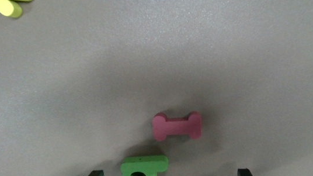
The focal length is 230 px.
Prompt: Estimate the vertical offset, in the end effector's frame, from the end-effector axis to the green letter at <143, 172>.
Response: 0.5 centimeters up

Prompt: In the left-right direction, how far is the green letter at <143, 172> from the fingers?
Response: 1.9 centimeters to the left

